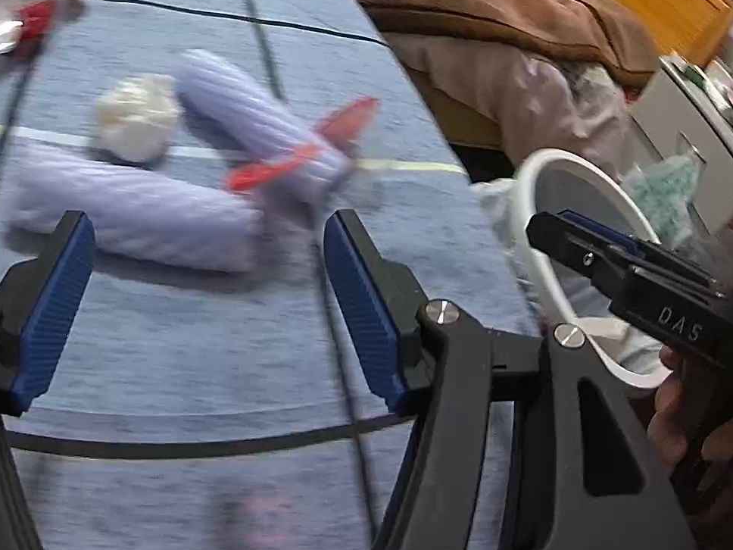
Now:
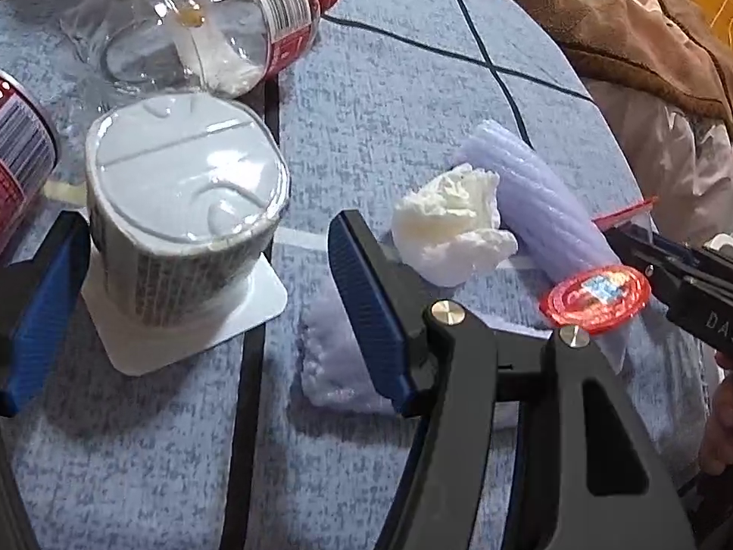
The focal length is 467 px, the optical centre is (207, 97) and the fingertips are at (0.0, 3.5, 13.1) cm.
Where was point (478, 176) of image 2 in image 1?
[153, 79]
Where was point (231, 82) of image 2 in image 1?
out of view
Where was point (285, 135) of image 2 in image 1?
[38, 75]
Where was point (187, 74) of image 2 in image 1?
out of view
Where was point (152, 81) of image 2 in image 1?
out of view
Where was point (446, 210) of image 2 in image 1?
[120, 102]
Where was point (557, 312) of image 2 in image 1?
[237, 181]
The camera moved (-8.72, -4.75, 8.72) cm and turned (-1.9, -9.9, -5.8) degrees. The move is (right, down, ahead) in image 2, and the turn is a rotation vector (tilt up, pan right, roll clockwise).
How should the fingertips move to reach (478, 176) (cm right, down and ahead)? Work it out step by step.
Same point in image 1: (153, 79)
Lens distortion: too large to triangulate
Estimated depth ≈ 15.2 cm
Right of the camera ≈ 10.2 cm
Down from the camera ≈ 2.9 cm
Offset = (right, down, depth) - fingertips = (10.2, 2.9, 15.2) - (0.0, 3.5, 13.1) = (10.2, -0.6, 2.1) cm
Is that point where the fingertips would close? no
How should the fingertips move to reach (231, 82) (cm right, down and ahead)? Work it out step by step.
Same point in image 1: out of view, so can't triangulate
Estimated depth ≈ 17.2 cm
Right of the camera = (x - centre x) × depth / focal length = (231 - 207) × 17.2 / 467 = 0.9 cm
Down from the camera = (y - centre y) × depth / focal length = (82 - 97) × 17.2 / 467 = -0.6 cm
Offset = (right, down, depth) - fingertips = (0.9, -0.6, 17.2) - (0.0, 3.5, 13.1) = (0.9, -4.1, 4.1) cm
Is that point where the fingertips would close? no
